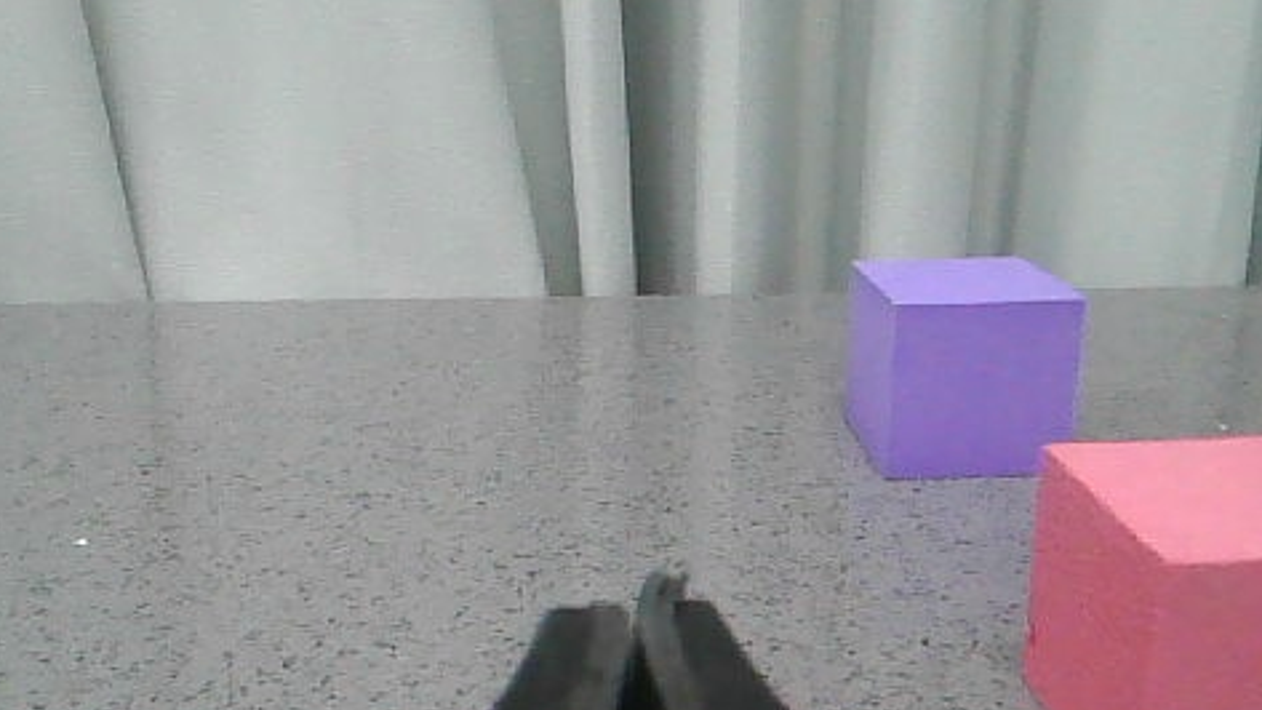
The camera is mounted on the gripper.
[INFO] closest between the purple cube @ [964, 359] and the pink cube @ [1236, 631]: pink cube
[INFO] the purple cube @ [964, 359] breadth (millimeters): 80
